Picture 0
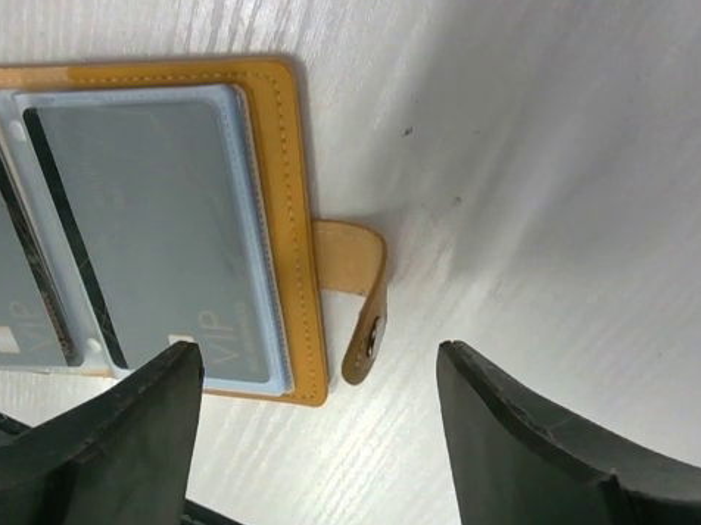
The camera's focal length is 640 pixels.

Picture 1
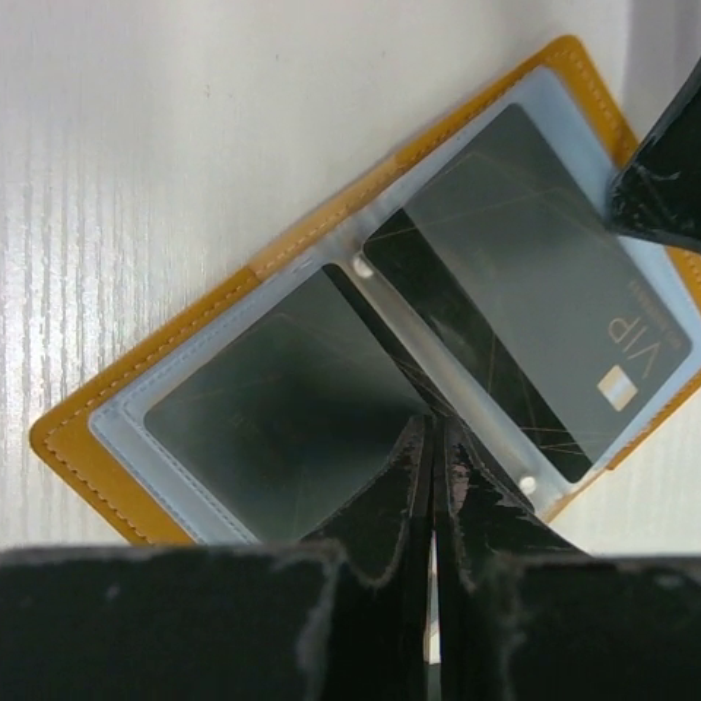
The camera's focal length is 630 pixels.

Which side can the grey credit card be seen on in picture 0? left
